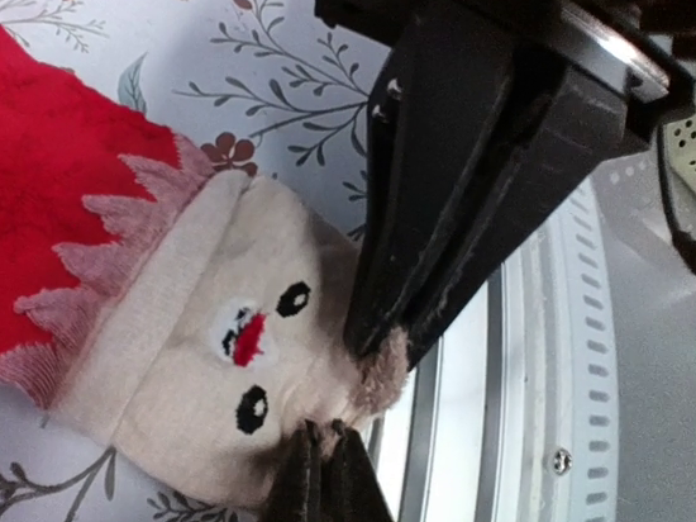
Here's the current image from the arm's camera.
1. Which way, right or left, should you tell someone standing in front of the camera and facing it to turn so the socks seen at column 139, row 273 is straight ahead?
Options: left | right
right
2. Hit the socks seen at column 139, row 273 from its left side, as seen in the image: would it move toward the picture's middle?
Options: no | yes
yes
